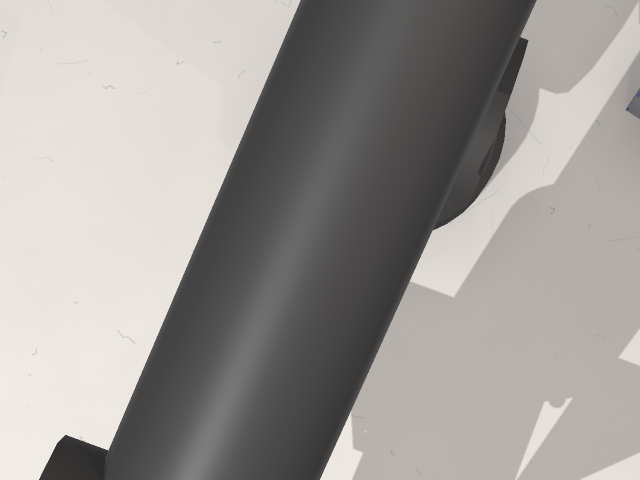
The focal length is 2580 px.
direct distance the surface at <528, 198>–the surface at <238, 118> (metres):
0.15
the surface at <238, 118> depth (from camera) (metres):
1.25
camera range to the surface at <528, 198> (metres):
1.25
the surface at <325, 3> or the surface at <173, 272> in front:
surface at <325, 3>
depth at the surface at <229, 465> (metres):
0.75
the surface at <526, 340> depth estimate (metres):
1.24
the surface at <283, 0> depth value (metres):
1.26
